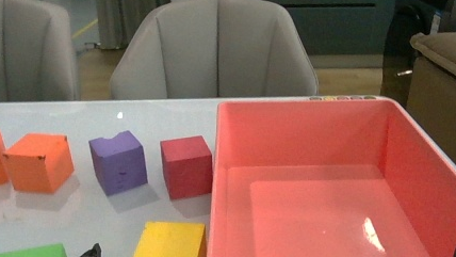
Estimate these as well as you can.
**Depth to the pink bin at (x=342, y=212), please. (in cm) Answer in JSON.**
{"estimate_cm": 53.4}

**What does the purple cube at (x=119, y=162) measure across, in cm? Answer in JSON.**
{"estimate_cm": 6.8}

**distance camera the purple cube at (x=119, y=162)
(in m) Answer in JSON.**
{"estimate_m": 0.561}

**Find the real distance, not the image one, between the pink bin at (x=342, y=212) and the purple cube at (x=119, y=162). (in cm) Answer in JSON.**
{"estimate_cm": 29.5}

